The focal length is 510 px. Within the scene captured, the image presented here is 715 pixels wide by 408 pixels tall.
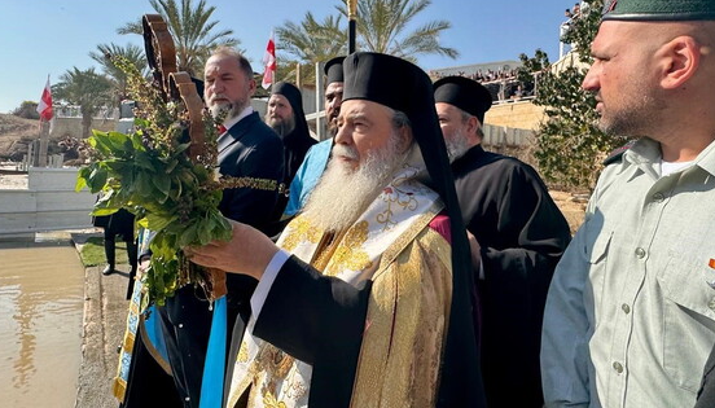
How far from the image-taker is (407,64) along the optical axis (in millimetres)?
1826

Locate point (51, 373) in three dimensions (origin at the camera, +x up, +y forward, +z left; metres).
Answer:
(-1.52, 4.49, 2.74)

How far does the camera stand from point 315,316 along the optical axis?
1450mm

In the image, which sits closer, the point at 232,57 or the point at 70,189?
the point at 232,57

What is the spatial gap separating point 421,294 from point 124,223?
5.86 meters

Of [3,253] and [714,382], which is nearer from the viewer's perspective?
[714,382]

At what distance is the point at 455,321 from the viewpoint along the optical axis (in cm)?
150

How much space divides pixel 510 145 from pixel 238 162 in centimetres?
1313

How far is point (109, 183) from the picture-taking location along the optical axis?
58.1 inches

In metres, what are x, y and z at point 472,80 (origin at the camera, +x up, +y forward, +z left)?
(0.75, 3.17, -0.70)

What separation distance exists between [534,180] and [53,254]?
389 inches

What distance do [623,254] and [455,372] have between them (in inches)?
22.6

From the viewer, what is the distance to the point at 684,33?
1299 millimetres

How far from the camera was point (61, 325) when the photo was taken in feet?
18.9

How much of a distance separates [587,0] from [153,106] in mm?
4762

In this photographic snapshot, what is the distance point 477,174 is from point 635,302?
152 cm

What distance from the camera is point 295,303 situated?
145cm

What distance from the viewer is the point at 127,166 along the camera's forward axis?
142cm

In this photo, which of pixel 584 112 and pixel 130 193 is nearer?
pixel 130 193

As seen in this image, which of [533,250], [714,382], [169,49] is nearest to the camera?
[714,382]

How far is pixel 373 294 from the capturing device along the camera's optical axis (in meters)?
1.47

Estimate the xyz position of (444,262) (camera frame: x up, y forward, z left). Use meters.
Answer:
(-0.18, 1.54, -0.26)

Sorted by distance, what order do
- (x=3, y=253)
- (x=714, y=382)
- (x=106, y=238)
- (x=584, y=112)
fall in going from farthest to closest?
(x=3, y=253), (x=106, y=238), (x=584, y=112), (x=714, y=382)
